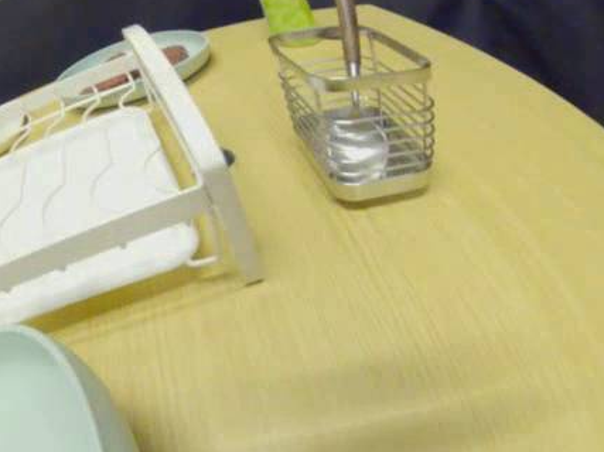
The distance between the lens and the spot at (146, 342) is 8.9 in.
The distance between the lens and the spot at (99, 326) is 9.3 in.
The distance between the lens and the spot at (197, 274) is 10.3 in.
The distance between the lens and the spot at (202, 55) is 19.8 in.
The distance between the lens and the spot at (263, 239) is 11.3 in.
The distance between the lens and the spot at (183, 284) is 10.1 in.
